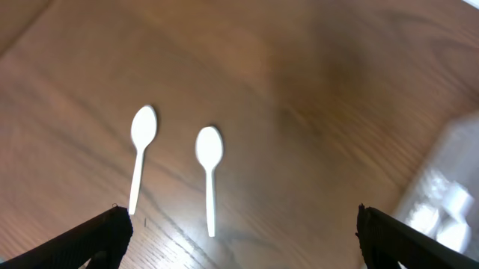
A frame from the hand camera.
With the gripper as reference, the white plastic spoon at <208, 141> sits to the left.
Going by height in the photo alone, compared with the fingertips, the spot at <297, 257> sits lower.
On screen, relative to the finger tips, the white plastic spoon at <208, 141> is higher.
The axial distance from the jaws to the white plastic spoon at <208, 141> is 26.9cm.
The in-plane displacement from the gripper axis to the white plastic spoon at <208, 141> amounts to 5.2cm left and 10.6cm down.
